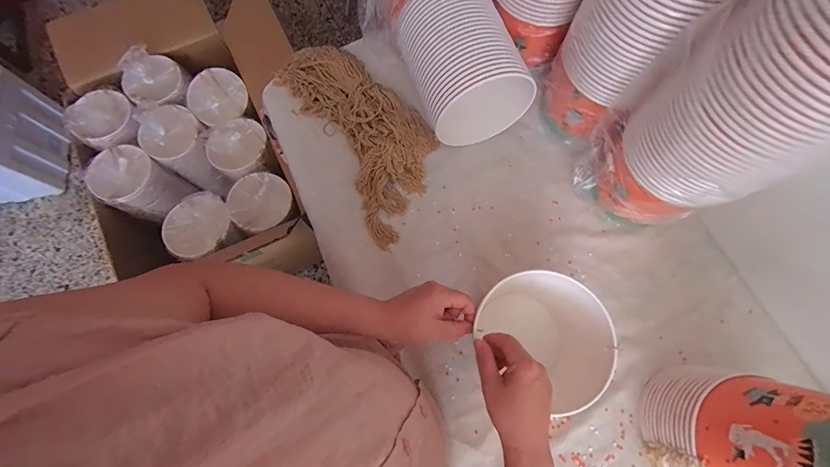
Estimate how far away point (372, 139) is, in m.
0.582
